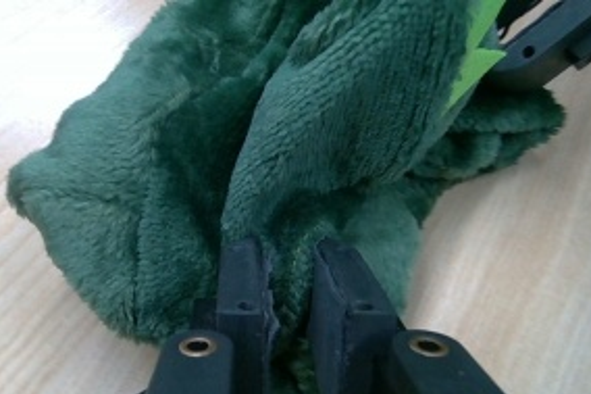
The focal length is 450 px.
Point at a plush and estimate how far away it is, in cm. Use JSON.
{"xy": [271, 128], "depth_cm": 8.9}
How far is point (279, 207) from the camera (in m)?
0.096
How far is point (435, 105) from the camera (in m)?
0.105
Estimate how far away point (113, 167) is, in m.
0.123
